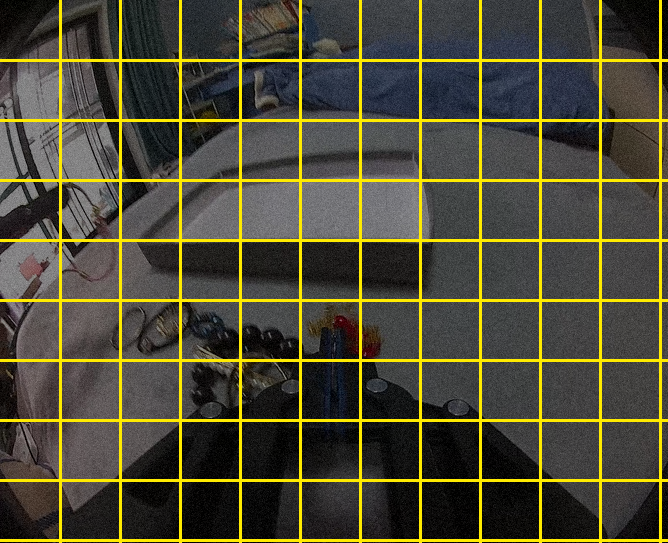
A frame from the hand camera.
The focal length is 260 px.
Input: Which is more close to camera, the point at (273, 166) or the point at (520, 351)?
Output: point at (520, 351)
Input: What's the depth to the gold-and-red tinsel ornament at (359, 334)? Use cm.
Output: 15.2
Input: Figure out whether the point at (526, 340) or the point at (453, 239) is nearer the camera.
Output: point at (526, 340)
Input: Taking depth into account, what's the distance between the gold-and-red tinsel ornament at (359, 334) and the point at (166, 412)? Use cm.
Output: 13.8
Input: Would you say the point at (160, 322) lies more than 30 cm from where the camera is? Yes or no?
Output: No.
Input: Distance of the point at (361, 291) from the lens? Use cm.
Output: 18.0
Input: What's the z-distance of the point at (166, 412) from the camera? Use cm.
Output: 12.4
